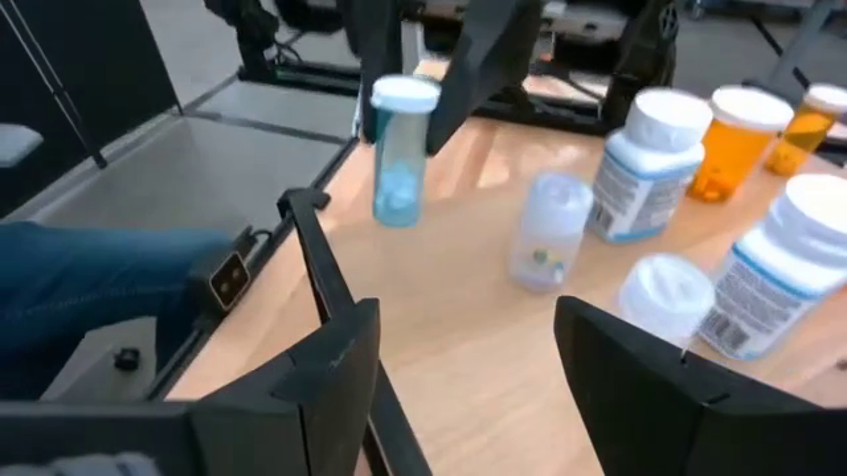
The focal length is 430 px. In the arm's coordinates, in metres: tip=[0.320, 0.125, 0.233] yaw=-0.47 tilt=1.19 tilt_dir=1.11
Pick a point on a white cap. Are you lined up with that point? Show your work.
White cap: at (406, 94)
Going straight down, the gripper lands at: (452, 455)
Error right in the picture ≈ -0.018 m
Error up in the picture ≈ 0.088 m
Picture right, in the arm's axes = (cos(yaw), sin(yaw)) = (cos(-0.47), sin(-0.47)) = (0.892, -0.453)
Picture up, in the arm's axes = (-sin(yaw), cos(yaw)) = (0.453, 0.892)
Move = error right × picture right + error up × picture up = -0.018 × (0.892, -0.453) + 0.088 × (0.453, 0.892) = (0.024, 0.087) m
Target = tip + move = (0.320, 0.125) + (0.024, 0.087) = (0.344, 0.212) m
Length of the move = √(0.024² + 0.087²) = 0.090 m
Lined up (within 0.02 m)? 0.090 ≥ 0.02, so no
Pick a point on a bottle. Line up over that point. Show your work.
Bottle: at (654, 152)
Going straight down, the gripper lands at: (452, 455)
Error right in the picture ≈ 0.109 m
Error up in the picture ≈ 0.128 m
Picture right, in the arm's axes = (cos(yaw), sin(yaw)) = (cos(-0.47), sin(-0.47)) = (0.892, -0.453)
Picture up, in the arm's axes = (-sin(yaw), cos(yaw)) = (0.453, 0.892)
Move = error right × picture right + error up × picture up = 0.109 × (0.892, -0.453) + 0.128 × (0.453, 0.892) = (0.155, 0.065) m
Target = tip + move = (0.320, 0.125) + (0.155, 0.065) = (0.475, 0.190) m
Length of the move = √(0.155² + 0.065²) = 0.168 m
Lined up before the move (within 0.02 m)? 0.168 ≥ 0.02, so no
